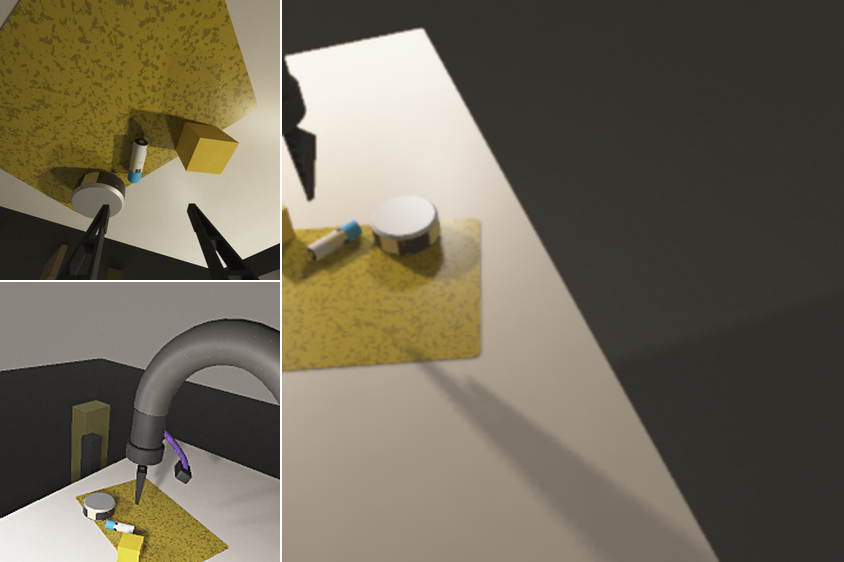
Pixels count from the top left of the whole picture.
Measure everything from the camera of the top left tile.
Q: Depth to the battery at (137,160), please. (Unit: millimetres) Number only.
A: 186
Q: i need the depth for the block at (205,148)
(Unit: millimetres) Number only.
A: 149
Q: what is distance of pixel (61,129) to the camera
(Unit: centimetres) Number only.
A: 18.1
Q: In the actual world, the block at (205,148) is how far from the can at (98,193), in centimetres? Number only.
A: 15.9
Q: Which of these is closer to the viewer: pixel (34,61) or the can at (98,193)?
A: pixel (34,61)
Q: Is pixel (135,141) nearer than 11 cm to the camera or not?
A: no
